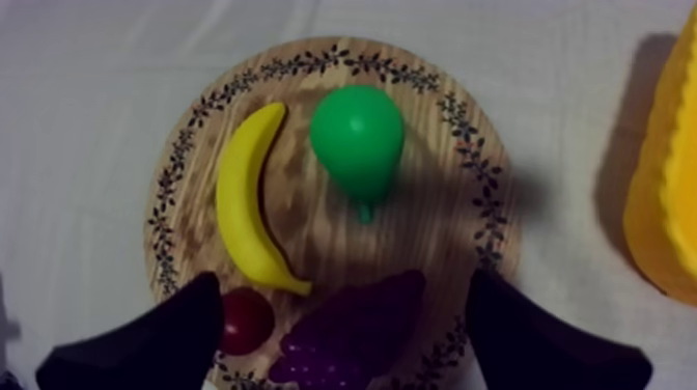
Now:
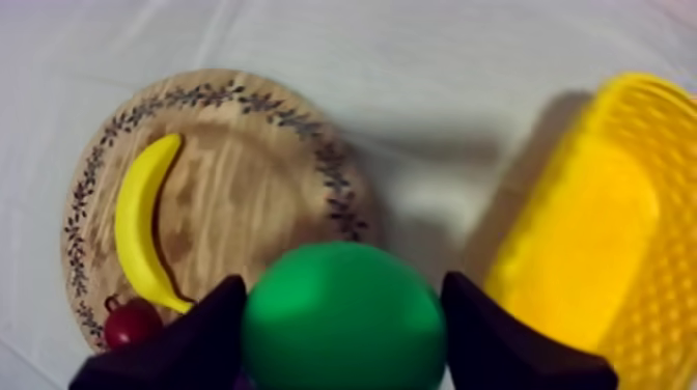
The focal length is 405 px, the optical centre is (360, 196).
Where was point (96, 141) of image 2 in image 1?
[184, 124]
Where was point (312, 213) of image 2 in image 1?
[443, 165]
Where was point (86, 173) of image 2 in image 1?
[173, 158]
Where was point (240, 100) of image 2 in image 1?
[346, 63]
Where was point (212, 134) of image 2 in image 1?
[318, 100]
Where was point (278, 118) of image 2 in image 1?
[391, 75]
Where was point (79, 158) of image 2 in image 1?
[163, 145]
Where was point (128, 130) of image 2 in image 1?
[220, 107]
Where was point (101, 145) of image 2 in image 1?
[189, 127]
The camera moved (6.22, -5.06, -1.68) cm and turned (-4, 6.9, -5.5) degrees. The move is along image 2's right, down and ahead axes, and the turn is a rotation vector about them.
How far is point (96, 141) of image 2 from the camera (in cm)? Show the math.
In image 1: (184, 124)
Lens distortion: too large to triangulate
Depth ≈ 32.0 cm
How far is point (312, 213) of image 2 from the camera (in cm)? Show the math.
In image 1: (443, 165)
Lens distortion: small
Without the rotation = (443, 165) rotated by (4, -6.9, 5.5) degrees = (398, 143)
Parallax in x = 398 − 312 = 86 px
Pixels from centre = 398 − 360 = 38 px
Depth = (focal length × move right − pixels from centre × move ahead) / parallax = (405 × 6.22 − 38 × (-1.68)) / 86 = (2519.1 − (-63.84)) / 86 = 2582.94 / 86 = 30.0 cm
